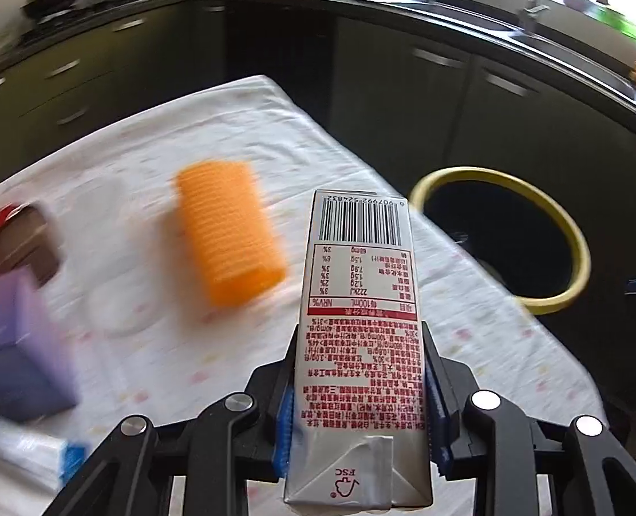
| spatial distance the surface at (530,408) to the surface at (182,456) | 8.3 inches |
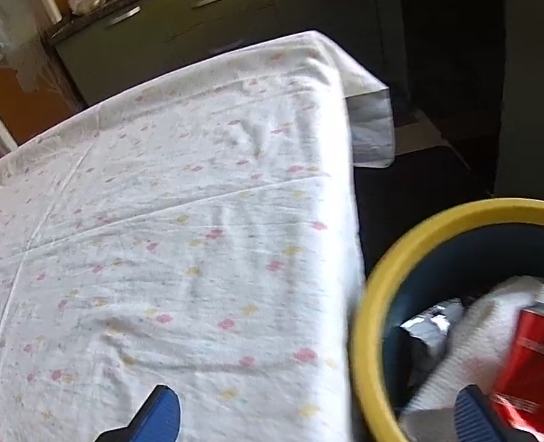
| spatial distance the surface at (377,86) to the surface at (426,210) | 28.5 inches |
